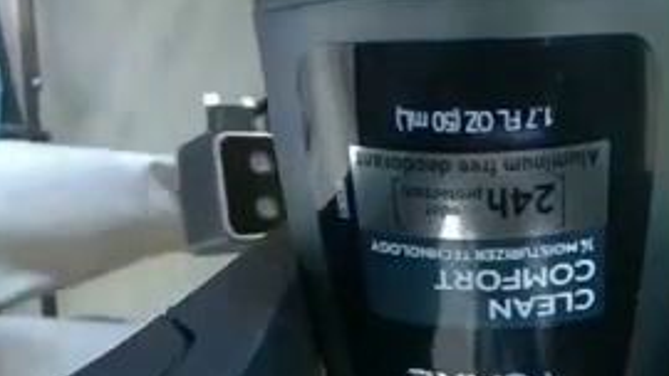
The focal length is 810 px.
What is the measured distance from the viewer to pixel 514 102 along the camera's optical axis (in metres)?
0.07

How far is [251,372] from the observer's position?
0.07 metres

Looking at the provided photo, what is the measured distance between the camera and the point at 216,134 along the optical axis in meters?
0.32

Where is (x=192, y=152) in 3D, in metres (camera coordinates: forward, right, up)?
(0.323, -0.054, 0.015)

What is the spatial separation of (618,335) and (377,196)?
0.03m

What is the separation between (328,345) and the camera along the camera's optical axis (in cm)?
9.0

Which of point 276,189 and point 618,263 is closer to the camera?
point 618,263

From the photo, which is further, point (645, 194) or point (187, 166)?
point (187, 166)

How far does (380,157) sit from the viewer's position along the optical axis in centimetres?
7.5

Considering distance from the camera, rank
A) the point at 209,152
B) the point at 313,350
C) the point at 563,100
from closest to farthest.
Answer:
the point at 563,100 → the point at 313,350 → the point at 209,152

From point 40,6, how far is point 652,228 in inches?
89.72

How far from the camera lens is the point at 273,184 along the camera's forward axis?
0.33 meters

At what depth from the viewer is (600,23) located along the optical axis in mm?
67

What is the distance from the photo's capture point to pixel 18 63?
7.005 ft

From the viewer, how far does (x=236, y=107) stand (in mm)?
337

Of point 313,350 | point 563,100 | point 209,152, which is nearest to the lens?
point 563,100

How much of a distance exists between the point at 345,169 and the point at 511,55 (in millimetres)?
20

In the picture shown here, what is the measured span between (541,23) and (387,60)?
0.046 feet

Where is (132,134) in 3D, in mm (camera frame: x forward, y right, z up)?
(1867, -446, 123)

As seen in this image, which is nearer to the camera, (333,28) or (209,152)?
(333,28)

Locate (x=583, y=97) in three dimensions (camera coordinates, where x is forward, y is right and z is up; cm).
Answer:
(6.9, 2.2, 0.8)

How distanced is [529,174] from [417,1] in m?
0.02
